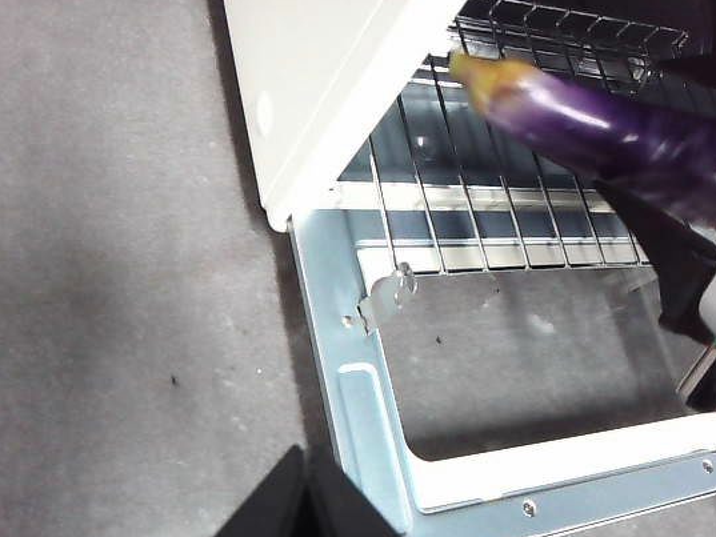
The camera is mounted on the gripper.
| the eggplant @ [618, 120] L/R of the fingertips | Right. |
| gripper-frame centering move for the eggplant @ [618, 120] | Right 0.132 m, up 0.058 m. |
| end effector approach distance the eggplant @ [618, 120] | 0.169 m. |
